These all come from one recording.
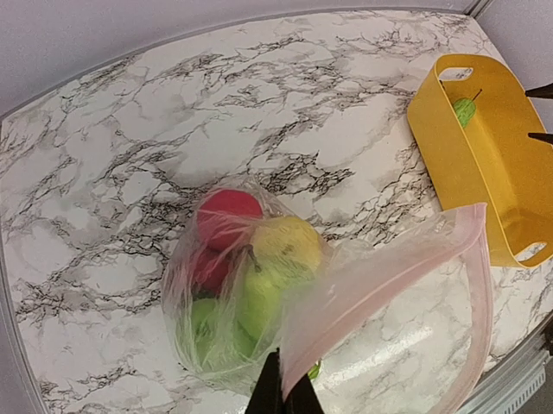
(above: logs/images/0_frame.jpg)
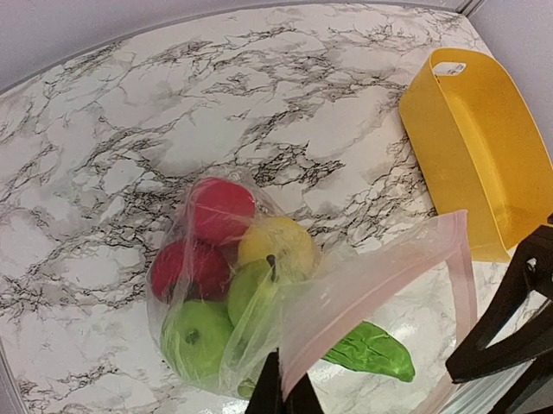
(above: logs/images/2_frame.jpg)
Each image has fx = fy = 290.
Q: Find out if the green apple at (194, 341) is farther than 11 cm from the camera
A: yes
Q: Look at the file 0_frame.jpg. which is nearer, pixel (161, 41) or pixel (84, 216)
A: pixel (84, 216)
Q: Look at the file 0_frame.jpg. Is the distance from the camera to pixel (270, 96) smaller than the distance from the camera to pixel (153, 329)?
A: no
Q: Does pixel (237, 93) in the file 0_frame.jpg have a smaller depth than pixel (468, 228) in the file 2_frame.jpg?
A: no
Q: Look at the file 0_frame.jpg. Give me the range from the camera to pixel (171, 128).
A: 37.8 cm
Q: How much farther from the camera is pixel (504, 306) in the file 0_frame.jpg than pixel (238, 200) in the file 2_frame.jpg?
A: 9.4 cm
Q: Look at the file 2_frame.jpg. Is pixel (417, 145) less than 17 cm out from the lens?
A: no
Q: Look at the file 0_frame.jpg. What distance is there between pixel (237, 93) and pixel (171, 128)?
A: 10.8 cm
